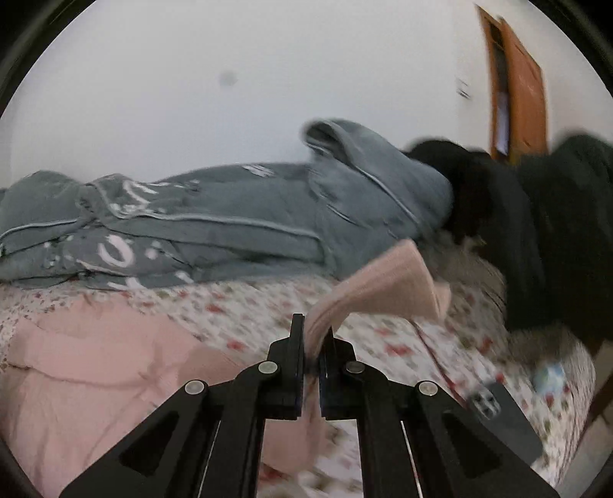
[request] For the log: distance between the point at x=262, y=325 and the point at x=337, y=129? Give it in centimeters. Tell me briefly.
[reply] The point at x=262, y=325 and the point at x=337, y=129 are 43.6 cm apart.
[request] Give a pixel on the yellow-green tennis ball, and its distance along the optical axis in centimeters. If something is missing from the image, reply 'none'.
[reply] none
